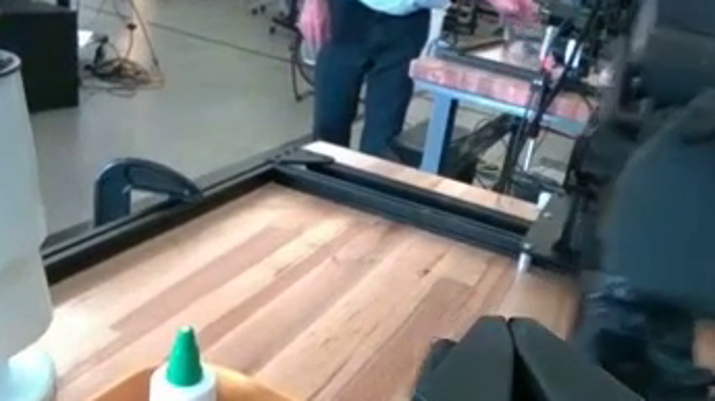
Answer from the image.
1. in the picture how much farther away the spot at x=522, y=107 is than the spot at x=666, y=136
Roughly 146.5 cm.
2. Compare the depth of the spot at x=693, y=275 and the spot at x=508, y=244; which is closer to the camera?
The spot at x=693, y=275.
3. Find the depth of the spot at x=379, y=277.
Roughly 62.6 cm.
